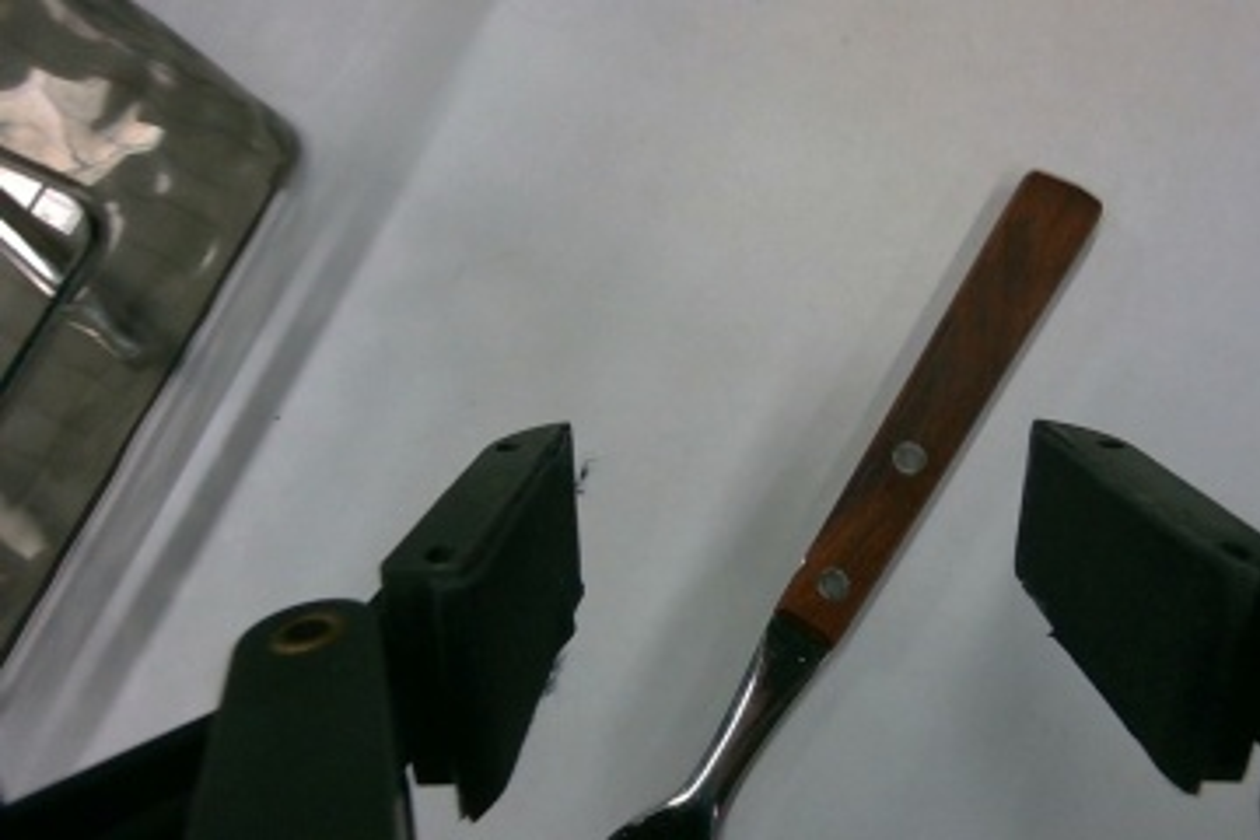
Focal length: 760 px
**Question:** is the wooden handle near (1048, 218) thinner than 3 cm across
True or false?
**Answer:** true

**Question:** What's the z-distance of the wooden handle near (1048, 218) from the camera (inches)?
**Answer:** around 5.6 in

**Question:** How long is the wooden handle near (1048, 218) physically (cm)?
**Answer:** around 9.5 cm

